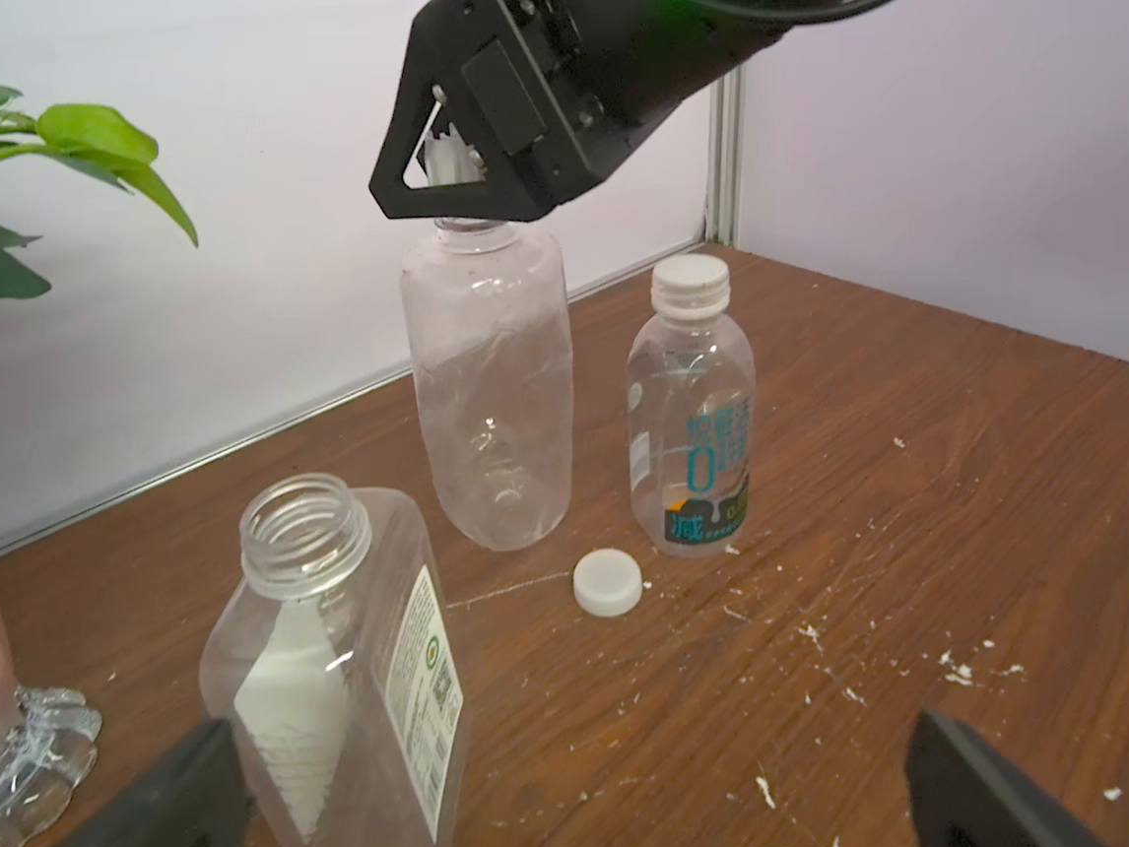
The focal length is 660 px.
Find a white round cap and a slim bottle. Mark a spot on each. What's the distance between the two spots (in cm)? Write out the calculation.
White round cap: at (608, 584), depth ≈ 37.7 cm
Slim bottle: at (694, 366), depth ≈ 34.3 cm
Difference in the image plane ≈ 12.3 cm
Depth difference = 37.7 - 34.3 = 3.4 cm
Straight-line distance = √(difference in the image plane² + depth difference²) = √(12.3² + 3.4²) = 12.8 cm
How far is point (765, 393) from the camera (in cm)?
53.8
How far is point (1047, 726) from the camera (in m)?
0.299
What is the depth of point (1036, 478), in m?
0.430
